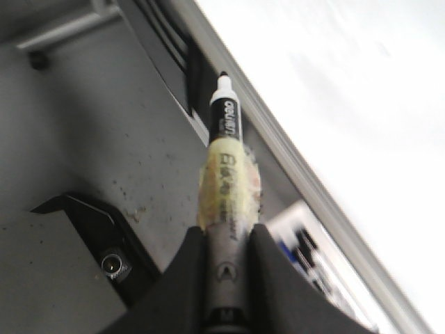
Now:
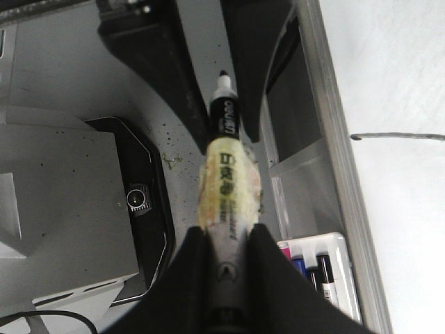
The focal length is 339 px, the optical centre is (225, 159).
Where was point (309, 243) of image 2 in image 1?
[284, 226]
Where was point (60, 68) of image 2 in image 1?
out of view
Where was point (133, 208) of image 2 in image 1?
[112, 275]
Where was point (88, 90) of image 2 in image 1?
[23, 180]
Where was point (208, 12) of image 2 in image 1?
[115, 61]
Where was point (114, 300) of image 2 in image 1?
out of view
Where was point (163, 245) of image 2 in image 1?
hidden
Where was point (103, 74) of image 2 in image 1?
[33, 158]
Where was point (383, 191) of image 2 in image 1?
[316, 137]
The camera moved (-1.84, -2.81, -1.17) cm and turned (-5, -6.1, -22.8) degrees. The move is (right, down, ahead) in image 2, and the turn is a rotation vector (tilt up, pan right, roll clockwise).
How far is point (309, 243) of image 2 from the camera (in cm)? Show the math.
In image 1: (284, 226)
Lens distortion: small
Corrected for the turn = (284, 226) rotated by (5, 6.1, 22.8) degrees = (295, 222)
Disparity in y = 222 - 243 = -21 px
Pixels from centre = 222 - 159 = 63 px
Depth = (focal length * move down - pixels from centre * move ahead) / disparity = (339 * (-2.81) - 63 * (-1.17)) / (-21) = (-952.59 - (-73.71)) / (-21) = -878.88 / (-21) = 41.9 cm
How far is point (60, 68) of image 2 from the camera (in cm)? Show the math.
In image 1: out of view, so can't triangulate
Depth by eye ≈ 114.8 cm
